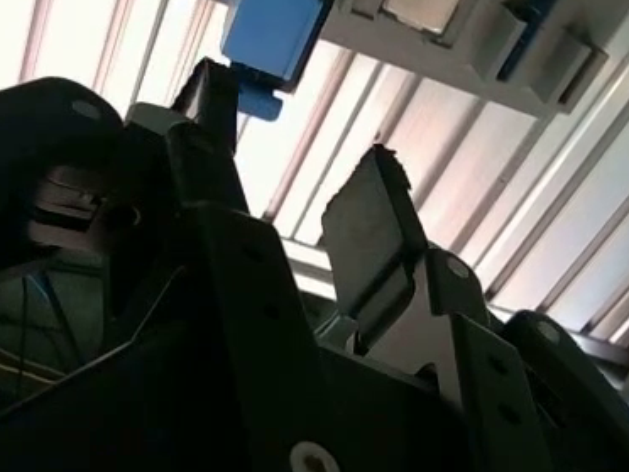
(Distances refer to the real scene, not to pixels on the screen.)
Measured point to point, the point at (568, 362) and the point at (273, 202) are 310 millimetres apart.
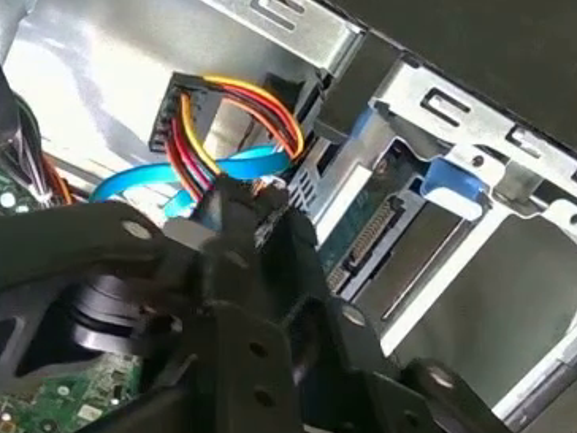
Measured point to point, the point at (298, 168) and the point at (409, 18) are 102 millimetres apart.
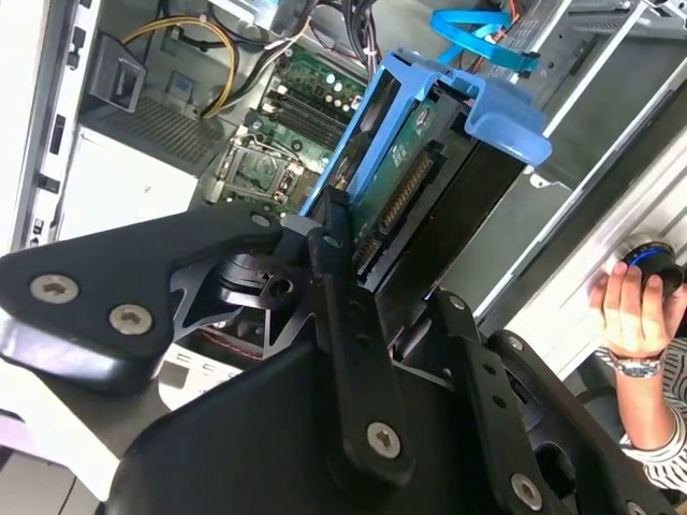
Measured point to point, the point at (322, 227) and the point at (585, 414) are 83 millimetres apart.
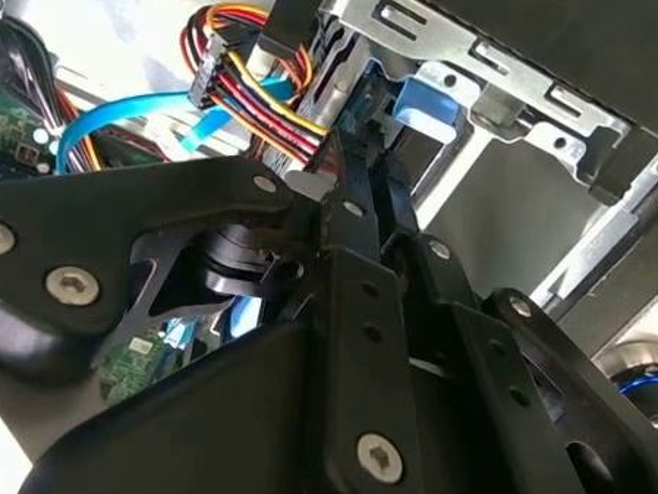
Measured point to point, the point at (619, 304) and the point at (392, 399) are 118 millimetres apart.
